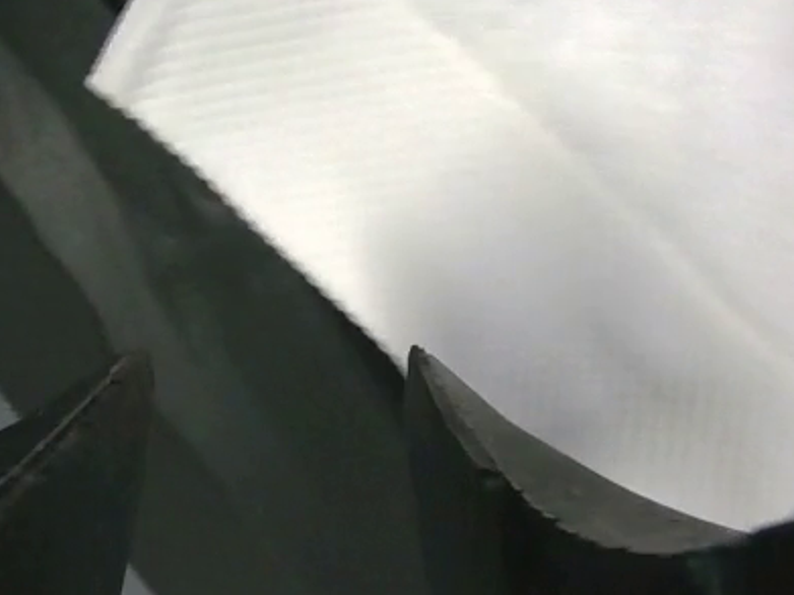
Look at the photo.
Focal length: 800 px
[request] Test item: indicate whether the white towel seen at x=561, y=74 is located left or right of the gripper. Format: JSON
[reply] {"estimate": "right"}
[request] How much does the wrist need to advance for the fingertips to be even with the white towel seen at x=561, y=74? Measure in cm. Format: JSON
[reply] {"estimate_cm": 8.3}
